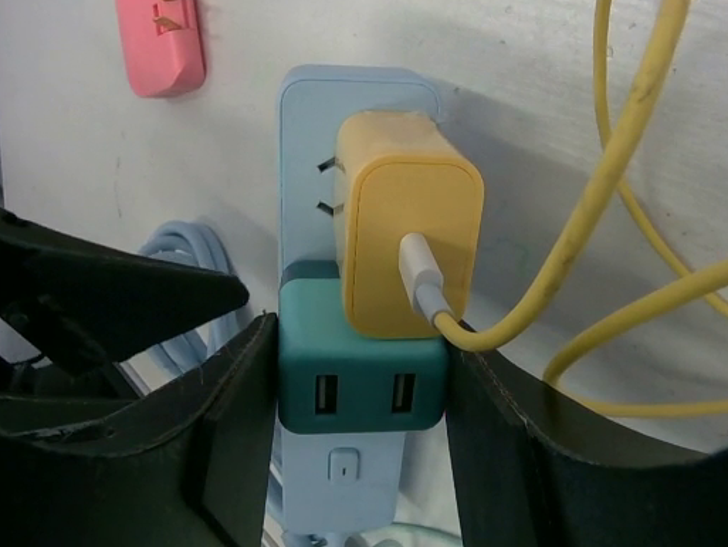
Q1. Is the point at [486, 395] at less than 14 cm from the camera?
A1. Yes

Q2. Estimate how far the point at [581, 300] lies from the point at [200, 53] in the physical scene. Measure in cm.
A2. ~21.2 cm

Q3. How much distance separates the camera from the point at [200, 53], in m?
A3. I'd estimate 0.270 m.

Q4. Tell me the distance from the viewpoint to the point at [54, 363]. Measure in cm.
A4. Close to 20.6 cm.

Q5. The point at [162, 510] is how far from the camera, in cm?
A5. About 6.2 cm from the camera.

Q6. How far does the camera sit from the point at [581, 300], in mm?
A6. Depth: 164 mm.

